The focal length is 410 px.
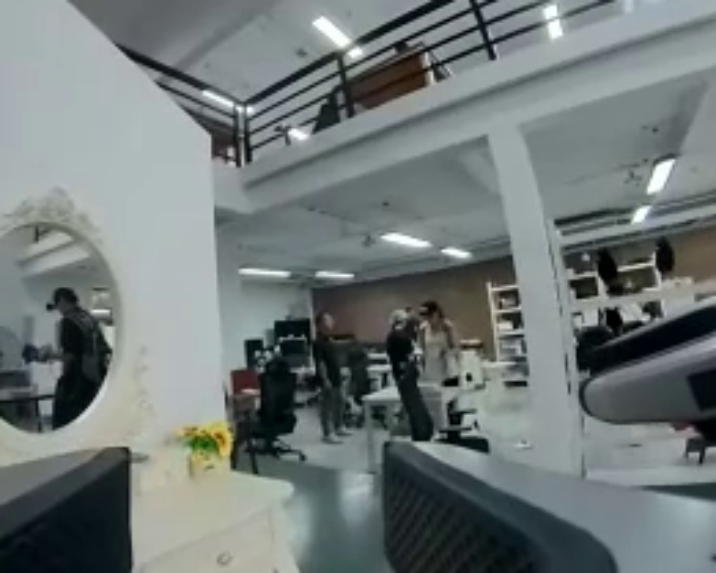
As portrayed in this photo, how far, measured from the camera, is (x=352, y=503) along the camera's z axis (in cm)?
297.7

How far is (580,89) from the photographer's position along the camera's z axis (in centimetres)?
249.7

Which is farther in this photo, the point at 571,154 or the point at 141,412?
the point at 571,154

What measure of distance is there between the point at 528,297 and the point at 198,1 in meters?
4.965

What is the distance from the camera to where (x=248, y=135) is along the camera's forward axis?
4.038m

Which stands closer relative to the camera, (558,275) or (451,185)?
(558,275)

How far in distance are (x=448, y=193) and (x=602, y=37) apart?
2.299 m

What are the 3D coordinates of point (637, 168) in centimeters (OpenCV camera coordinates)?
(304.0, -117.6, 405.2)

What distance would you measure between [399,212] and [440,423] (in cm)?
257.6

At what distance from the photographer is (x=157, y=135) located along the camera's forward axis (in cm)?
133.4

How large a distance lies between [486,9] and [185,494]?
401.6cm

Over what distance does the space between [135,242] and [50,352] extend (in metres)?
0.444

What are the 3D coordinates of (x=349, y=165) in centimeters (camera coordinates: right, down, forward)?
(-5.2, -100.8, 336.7)

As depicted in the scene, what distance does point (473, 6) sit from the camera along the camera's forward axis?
2.886 metres

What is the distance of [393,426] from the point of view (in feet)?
13.599

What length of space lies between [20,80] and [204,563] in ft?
4.569

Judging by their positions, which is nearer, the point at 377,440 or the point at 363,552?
the point at 363,552

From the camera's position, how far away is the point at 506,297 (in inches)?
259.40

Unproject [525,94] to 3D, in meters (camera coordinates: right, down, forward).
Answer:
(1.198, -1.290, 2.655)

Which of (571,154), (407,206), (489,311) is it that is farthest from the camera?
(489,311)

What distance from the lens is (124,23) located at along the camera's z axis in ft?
14.243

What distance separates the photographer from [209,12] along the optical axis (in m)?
4.211

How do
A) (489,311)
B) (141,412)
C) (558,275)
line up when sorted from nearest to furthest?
(141,412), (558,275), (489,311)
